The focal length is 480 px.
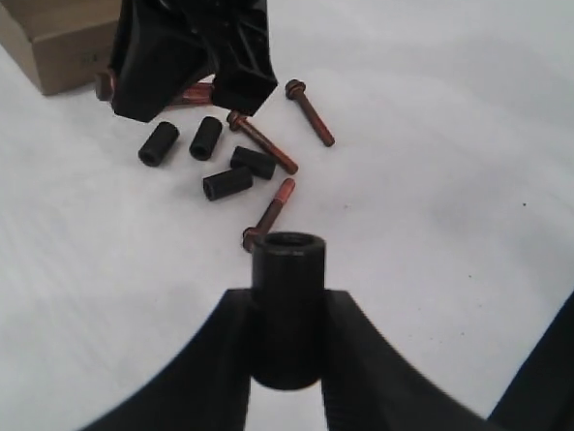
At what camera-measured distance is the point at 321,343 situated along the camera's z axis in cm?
11.1

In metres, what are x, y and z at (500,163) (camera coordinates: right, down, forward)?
(0.202, -0.050, 0.454)

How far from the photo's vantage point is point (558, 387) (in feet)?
1.070

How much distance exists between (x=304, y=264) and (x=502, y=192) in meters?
0.379

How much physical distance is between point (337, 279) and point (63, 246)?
0.612 feet

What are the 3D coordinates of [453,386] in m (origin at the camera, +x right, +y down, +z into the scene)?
(0.106, 0.109, 0.313)

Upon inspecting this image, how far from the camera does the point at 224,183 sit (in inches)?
13.71

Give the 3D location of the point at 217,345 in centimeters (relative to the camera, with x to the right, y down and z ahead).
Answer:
(-1.3, 2.4, 8.9)

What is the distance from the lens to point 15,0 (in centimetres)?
42.8

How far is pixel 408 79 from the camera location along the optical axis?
504mm

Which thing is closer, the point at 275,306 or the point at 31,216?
the point at 275,306

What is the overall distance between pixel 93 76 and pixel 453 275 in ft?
1.077

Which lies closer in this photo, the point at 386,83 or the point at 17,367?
the point at 17,367

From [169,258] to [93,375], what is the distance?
0.280 ft

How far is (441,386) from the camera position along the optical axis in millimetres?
311

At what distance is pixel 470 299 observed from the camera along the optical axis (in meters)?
0.356

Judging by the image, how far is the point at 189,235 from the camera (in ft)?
1.112

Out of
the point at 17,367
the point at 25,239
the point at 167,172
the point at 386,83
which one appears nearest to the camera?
the point at 17,367

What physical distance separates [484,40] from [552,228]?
0.880ft

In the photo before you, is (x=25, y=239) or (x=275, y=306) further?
(x=25, y=239)

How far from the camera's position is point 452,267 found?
370mm

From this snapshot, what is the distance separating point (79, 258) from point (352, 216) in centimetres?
20.1

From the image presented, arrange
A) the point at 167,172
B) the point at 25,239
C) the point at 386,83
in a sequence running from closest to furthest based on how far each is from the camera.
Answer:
the point at 25,239, the point at 167,172, the point at 386,83
